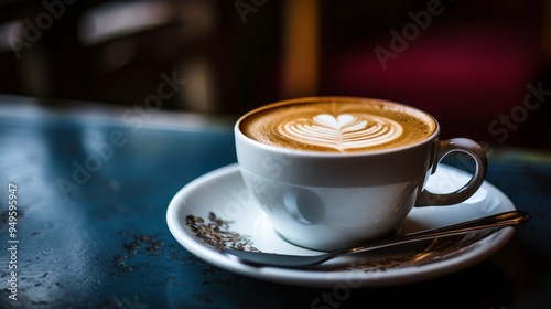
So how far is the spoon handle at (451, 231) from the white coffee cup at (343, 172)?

Somewhere around 5.7 cm.

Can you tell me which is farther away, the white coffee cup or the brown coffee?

I think the brown coffee.

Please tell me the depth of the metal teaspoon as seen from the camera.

Looks like 37.9 cm.

